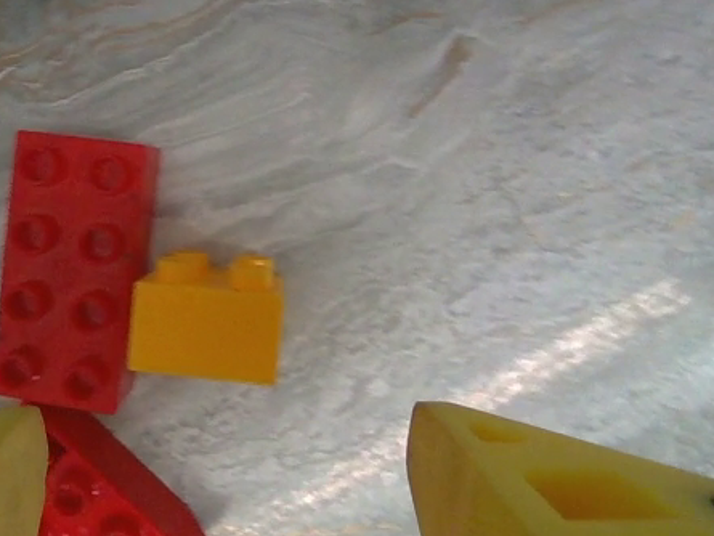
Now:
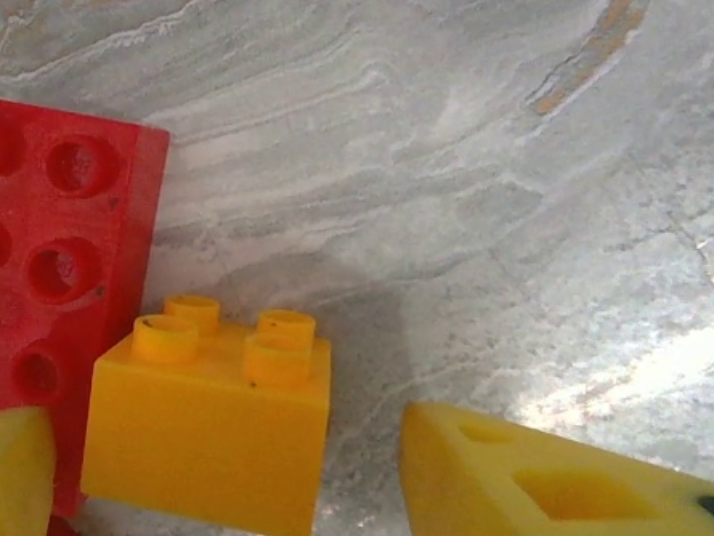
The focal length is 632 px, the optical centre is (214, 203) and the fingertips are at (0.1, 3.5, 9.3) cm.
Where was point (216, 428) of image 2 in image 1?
[215, 318]
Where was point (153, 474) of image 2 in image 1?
[176, 353]
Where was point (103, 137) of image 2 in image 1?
[122, 154]
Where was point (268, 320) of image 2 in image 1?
[242, 259]
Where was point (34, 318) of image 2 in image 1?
[83, 278]
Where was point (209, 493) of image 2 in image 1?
[212, 361]
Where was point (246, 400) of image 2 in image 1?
[233, 298]
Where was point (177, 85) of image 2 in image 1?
[170, 106]
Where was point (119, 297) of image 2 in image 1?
[138, 258]
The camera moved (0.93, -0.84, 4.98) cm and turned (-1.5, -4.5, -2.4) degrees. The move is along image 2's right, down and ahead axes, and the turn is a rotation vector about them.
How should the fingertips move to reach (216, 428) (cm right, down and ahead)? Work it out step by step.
Same point in image 1: (215, 318)
Lens distortion: small
With the camera's turn undone = (215, 318) rotated by (1.5, 4.5, 2.4) degrees = (260, 302)
Parallax in y = 302 − 428 = -126 px
Pixels from centre = 302 − 203 = 99 px
Depth = (focal length × move down − pixels from centre × move ahead) / parallax = (632 × (-0.84) − 99 × 4.98) / (-126) = (-530.88 − 493.02) / (-126) = -1023.9 / (-126) = 8.1 cm
Right of the camera = (x − centre x) × depth / focal length = (216 − 214) × 8.1 / 632 = 0.0 cm
Down from the camera = (y − centre y) × depth / focal length = (428 − 203) × 8.1 / 632 = 2.9 cm
Offset = (right, down, depth) − fingertips = (0.0, 2.9, 8.1) − (0.1, 3.5, 9.3) = (-0.1, -0.6, -1.2) cm
Would closing now pinch that exact spot? maybe
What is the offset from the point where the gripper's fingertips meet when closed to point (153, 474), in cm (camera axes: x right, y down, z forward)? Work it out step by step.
Same point in image 1: (176, 353)
Lens distortion: small
With the camera's turn undone = (176, 353) rotated by (1.5, 4.5, 2.4) degrees = (220, 335)
Parallax in y = 335 − 474 = -139 px
Pixels from centre = 335 − 203 = 132 px
Depth = (focal length × move down − pixels from centre × move ahead) / parallax = (632 × (-0.84) − 132 × 4.98) / (-139) = (-530.88 − 657.36) / (-139) = -1188.24 / (-139) = 8.5 cm
Right of the camera = (x − centre x) × depth / focal length = (153 − 214) × 8.5 / 632 = -0.8 cm
Down from the camera = (y − centre y) × depth / focal length = (474 − 203) × 8.5 / 632 = 3.6 cm
Offset = (right, down, depth) − fingertips = (-0.8, 3.6, 8.5) − (0.1, 3.5, 9.3) = (-0.9, 0.1, -0.8) cm
Would closing now pinch that exact spot? yes
